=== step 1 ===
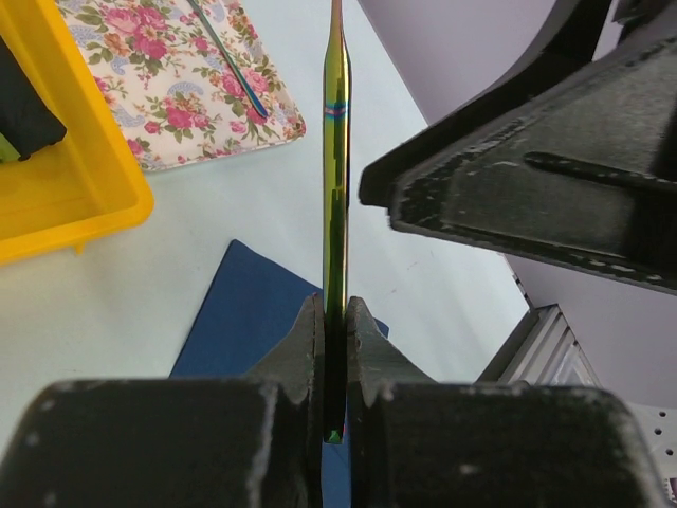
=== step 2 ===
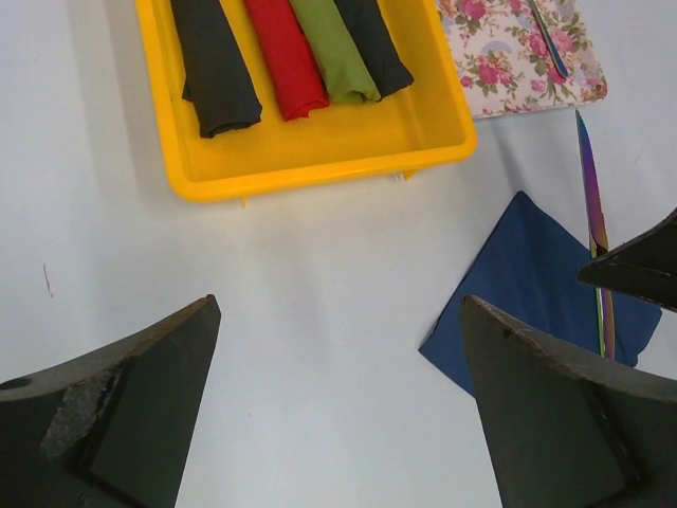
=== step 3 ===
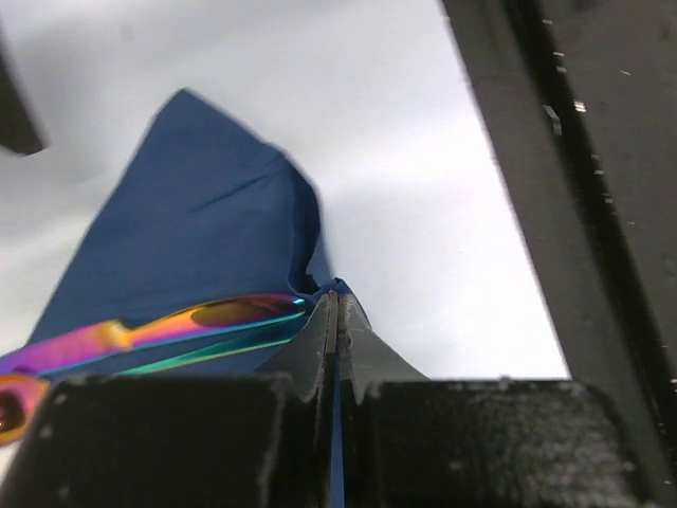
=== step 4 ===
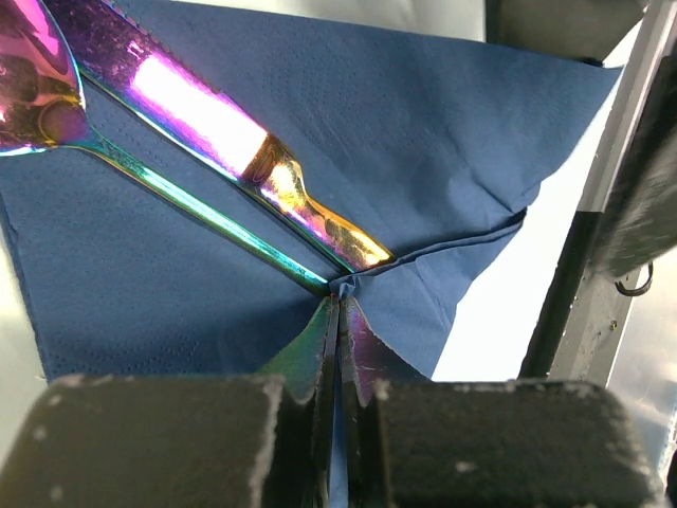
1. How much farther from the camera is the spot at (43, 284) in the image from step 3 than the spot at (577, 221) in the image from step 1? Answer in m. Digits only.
0.127
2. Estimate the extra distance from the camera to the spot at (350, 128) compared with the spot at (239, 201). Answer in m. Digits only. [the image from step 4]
0.023
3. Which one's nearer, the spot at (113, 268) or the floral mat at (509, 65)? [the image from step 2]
spot at (113, 268)
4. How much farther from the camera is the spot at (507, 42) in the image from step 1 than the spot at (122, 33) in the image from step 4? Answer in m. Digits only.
0.538
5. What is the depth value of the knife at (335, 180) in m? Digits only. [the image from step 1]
0.107
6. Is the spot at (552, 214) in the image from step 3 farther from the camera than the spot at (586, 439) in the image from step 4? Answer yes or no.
yes
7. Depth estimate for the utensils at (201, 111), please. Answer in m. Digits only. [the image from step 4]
0.115
